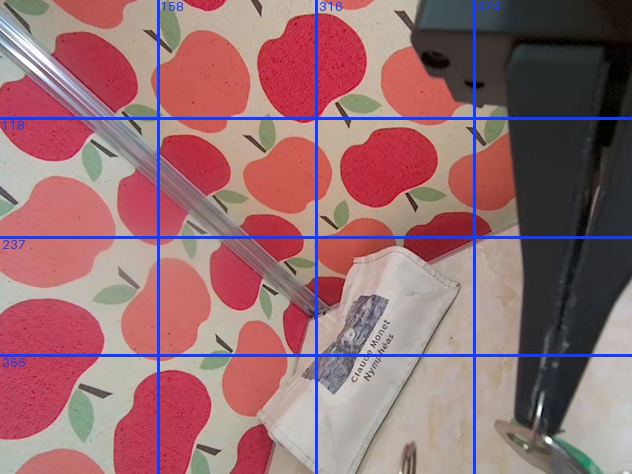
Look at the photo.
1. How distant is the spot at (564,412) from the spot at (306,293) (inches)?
The Euclidean distance from the spot at (306,293) to the spot at (564,412) measures 38.1 inches.
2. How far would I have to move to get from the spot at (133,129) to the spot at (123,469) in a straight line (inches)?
The real-world distance between the spot at (133,129) and the spot at (123,469) is approximately 21.4 inches.
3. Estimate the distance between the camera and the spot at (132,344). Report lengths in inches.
In camera coordinates, the spot at (132,344) has a depth of 30.5 inches.
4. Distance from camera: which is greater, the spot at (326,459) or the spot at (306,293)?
In terms of distance to the camera, between the spot at (326,459) and the spot at (306,293) the larger belongs to the spot at (306,293).
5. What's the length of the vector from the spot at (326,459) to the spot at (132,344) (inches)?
The distance from the spot at (326,459) to the spot at (132,344) is 14.4 inches.
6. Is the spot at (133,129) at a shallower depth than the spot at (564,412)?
no
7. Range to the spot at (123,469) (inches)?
Seen from the camera, the spot at (123,469) lies at a depth of 27.0 inches.
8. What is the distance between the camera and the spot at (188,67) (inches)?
The depth of the spot at (188,67) is 30.6 inches.
